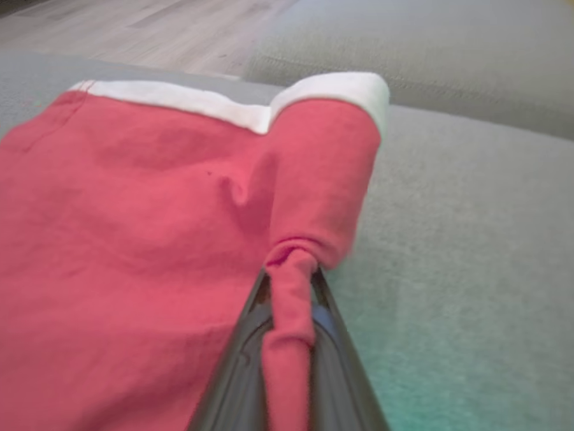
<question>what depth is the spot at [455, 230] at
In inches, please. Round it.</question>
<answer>6</answer>
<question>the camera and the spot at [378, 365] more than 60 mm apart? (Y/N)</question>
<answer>Y</answer>
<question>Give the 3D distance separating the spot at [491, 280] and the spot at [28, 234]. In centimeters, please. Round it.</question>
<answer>19</answer>
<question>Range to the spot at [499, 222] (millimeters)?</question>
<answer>161</answer>
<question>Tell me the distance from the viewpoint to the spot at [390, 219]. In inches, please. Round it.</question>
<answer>6</answer>
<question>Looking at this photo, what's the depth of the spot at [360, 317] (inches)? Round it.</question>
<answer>5</answer>
